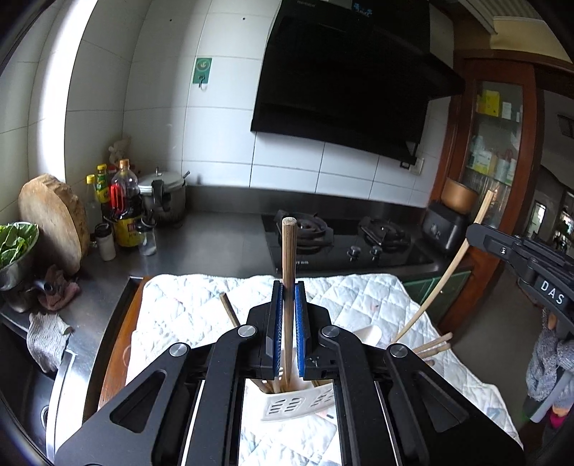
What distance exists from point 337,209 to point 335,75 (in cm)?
66.8

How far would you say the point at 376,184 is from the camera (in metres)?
1.144

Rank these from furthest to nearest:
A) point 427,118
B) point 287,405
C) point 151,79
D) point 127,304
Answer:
point 427,118
point 151,79
point 127,304
point 287,405

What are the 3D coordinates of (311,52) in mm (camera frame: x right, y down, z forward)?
(89, -736, 682)

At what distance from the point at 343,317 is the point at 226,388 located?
491 mm

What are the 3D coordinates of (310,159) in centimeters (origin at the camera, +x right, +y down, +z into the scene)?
(9.9, -34.4, 100.8)

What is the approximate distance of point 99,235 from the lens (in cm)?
48.1

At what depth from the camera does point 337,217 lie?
3.809 feet

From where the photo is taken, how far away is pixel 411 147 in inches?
40.34

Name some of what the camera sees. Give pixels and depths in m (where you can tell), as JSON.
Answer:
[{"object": "white slotted utensil holder", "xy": [297, 403], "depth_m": 0.221}, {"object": "brown chopstick", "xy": [287, 251], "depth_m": 0.109}, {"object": "white quilted cloth", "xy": [358, 298], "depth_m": 0.557}, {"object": "round wooden block", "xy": [53, 219]}, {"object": "pressure cooker", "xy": [163, 194]}, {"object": "black gas hob", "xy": [340, 244], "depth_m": 0.895}]

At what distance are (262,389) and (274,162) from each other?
0.929 meters

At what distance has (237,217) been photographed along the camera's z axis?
960 millimetres

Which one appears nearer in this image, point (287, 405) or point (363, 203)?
point (287, 405)

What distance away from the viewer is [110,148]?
614mm

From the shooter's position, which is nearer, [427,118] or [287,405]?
[287,405]

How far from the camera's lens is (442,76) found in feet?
2.025

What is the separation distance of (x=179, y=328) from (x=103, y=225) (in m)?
0.428

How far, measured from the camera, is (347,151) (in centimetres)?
102.6
